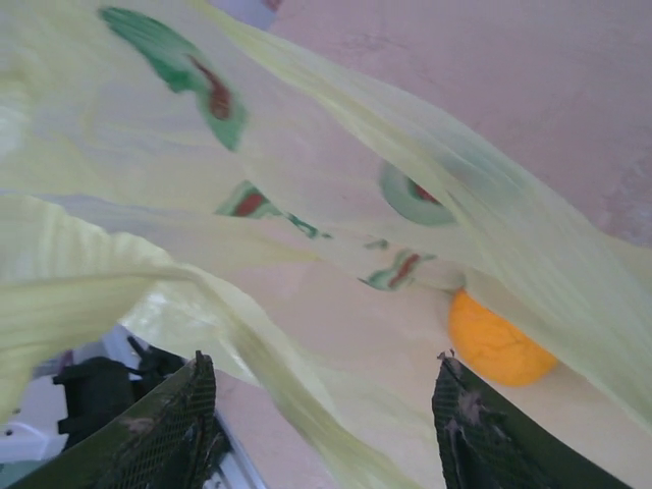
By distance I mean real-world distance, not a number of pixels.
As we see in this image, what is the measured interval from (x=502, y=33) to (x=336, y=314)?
30.7cm

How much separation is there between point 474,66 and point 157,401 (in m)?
0.40

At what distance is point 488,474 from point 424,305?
0.29 m

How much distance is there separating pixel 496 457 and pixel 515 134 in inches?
12.90

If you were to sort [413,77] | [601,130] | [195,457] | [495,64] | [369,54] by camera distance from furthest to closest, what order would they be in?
[369,54], [413,77], [495,64], [601,130], [195,457]

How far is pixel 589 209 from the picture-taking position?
11.64 inches

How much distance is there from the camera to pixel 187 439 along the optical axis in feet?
0.27

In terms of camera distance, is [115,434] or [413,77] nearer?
[115,434]

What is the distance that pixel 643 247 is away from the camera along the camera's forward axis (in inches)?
10.72

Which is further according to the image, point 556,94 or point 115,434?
point 556,94

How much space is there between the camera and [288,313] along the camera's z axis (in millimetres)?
441

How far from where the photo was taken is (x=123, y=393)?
42.8 centimetres

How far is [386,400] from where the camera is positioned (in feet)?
1.17

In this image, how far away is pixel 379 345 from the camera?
0.37 metres

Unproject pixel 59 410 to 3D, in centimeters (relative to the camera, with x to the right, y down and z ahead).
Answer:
(-26.5, 16.9, 39.9)

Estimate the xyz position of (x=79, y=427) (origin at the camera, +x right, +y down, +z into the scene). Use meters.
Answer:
(-0.247, 0.188, 0.403)

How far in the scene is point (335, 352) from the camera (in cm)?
39.6

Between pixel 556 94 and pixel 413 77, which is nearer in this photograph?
pixel 556 94

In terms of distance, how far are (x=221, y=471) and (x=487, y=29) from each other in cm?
53.8

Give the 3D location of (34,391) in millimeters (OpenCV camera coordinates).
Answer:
(-282, 146, 387)

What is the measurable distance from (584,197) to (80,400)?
1.664 ft

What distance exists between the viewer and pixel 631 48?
0.991 ft

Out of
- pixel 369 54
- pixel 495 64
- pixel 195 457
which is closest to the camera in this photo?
pixel 195 457
